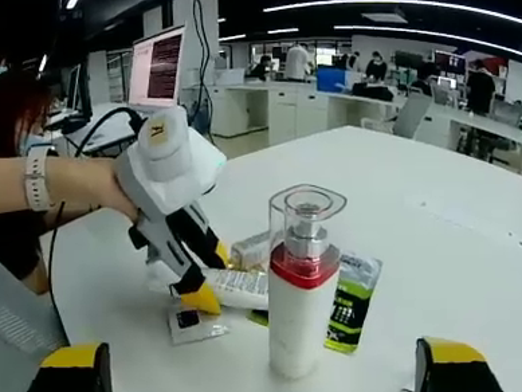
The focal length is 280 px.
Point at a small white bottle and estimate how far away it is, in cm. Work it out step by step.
Pixel: (303, 258)
Edges: (268, 281), (337, 283)
Apparent span = √((337 − 268)² + (283 − 281)²) = 69 px
True span ≈ 4.4 cm
Distance = focal length × true span ÷ apparent span = 280 × 4.4 ÷ 69 = 17.9 cm
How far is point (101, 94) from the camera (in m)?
4.326
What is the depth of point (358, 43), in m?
4.748
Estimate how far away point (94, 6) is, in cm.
58.8
